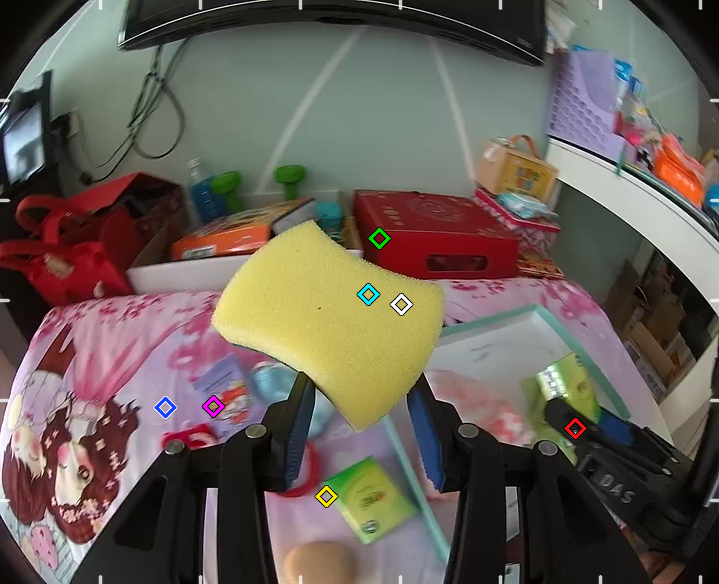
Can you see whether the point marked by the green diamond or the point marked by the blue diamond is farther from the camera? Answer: point marked by the green diamond
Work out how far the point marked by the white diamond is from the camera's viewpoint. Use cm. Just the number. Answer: 12.1
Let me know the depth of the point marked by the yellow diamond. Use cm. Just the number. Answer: 19.2
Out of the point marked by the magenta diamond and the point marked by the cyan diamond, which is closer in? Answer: point marked by the cyan diamond
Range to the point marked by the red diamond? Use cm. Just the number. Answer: 11.6
